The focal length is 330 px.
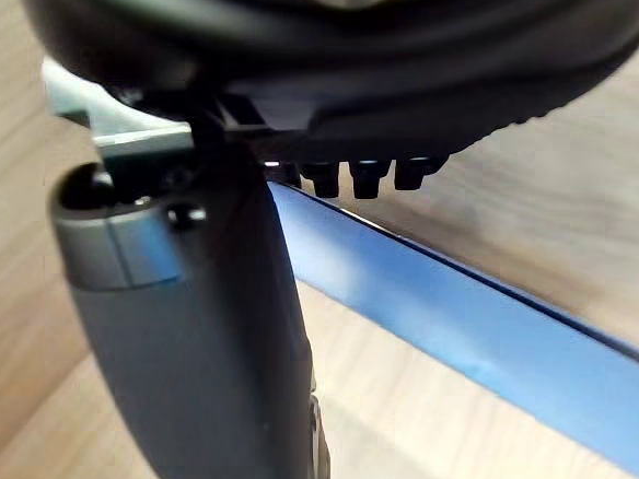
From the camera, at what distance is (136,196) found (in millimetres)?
56

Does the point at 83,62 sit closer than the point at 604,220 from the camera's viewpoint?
Yes

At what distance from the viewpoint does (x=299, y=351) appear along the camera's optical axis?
3.10 inches

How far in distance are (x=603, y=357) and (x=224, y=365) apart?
254mm

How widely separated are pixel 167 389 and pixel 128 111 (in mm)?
46

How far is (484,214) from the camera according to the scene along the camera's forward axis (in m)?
0.25

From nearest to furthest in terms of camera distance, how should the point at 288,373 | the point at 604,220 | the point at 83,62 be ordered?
the point at 83,62 < the point at 288,373 < the point at 604,220

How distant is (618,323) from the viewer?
9.78 inches

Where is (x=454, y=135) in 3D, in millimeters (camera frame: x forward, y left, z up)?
(70, -29, 22)

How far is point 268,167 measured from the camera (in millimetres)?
84

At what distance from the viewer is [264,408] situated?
63 mm

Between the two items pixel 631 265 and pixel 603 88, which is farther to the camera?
pixel 631 265

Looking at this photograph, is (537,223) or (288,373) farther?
(537,223)

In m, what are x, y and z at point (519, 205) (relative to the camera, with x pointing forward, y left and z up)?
(0.221, -0.136, 0.023)

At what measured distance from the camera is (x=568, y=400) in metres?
0.23

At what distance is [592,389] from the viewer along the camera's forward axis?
0.22 meters

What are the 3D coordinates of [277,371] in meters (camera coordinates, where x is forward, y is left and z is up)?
(0.067, 0.008, -0.027)

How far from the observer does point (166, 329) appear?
0.05 metres

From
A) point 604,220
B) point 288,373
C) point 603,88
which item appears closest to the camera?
point 288,373

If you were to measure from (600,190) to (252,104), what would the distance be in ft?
0.68

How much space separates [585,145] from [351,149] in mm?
161

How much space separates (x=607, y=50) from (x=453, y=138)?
0.094 ft

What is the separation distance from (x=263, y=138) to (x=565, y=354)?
25.7 centimetres
